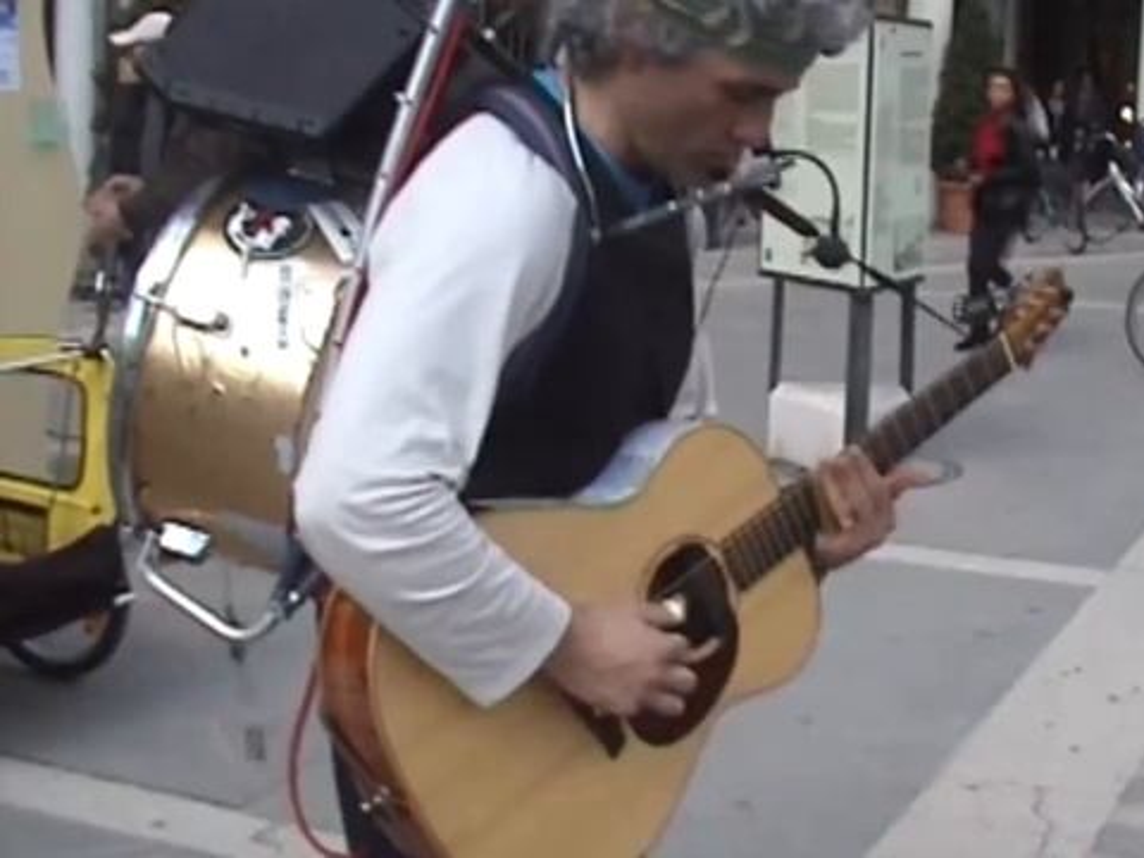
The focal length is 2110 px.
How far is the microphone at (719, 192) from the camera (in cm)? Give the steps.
Edge pixels: (601, 232), (782, 164)
Physical size parallel to the image plane ~ 19.0 cm
Size in the image = sqrt((782 - 601)**2 + (232 - 164)**2) = 193 px
Distance from the camera = focal length * physical size / size in the image = 2110 * 19.0 / 193 = 207.7 cm
